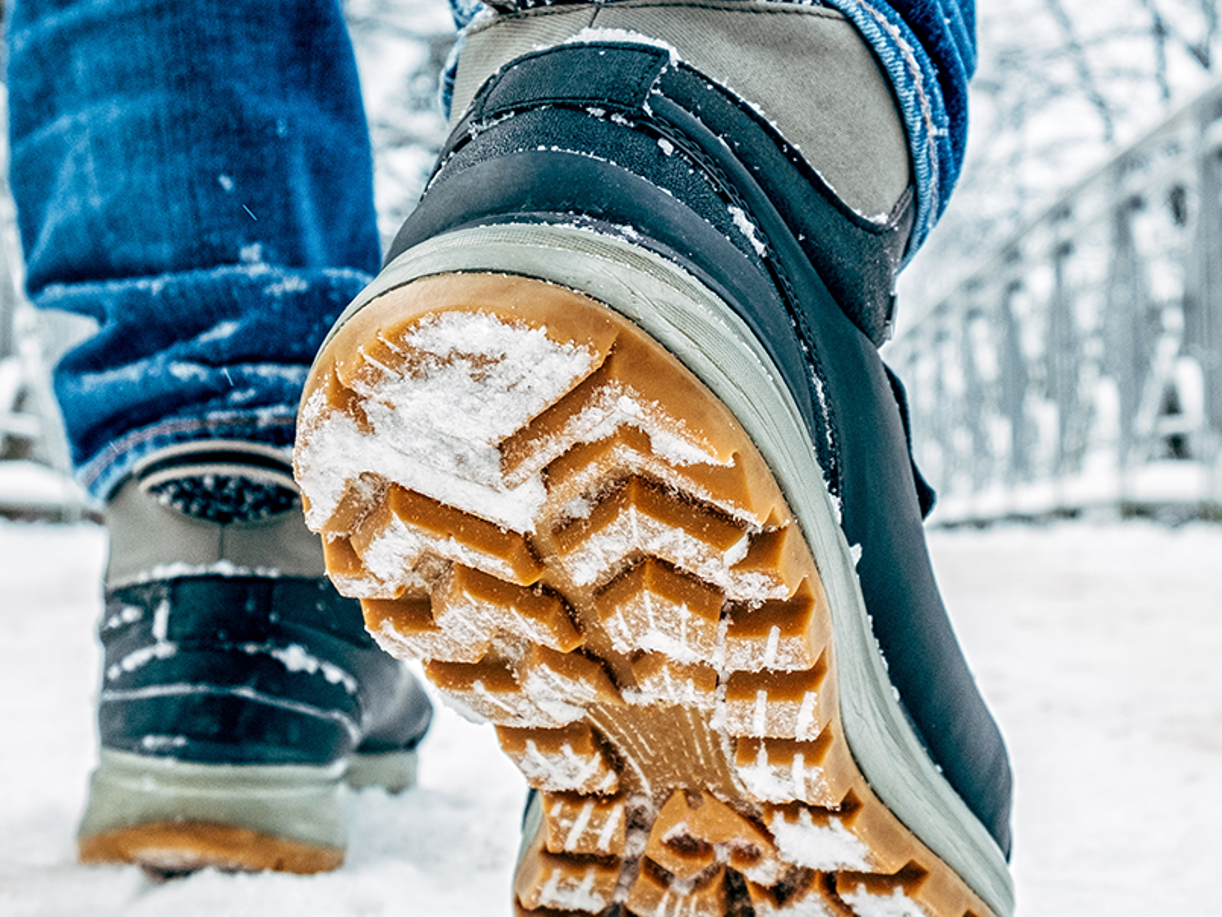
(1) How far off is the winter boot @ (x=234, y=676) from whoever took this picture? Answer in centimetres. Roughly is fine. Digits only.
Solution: 57
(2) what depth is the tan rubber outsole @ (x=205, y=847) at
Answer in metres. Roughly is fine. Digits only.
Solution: 0.55
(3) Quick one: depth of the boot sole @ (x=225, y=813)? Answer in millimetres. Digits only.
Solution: 554
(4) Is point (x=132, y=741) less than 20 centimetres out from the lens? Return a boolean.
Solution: false
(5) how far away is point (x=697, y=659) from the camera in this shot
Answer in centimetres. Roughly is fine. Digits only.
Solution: 41
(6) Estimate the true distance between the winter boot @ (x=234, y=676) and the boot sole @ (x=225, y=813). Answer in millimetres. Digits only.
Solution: 41
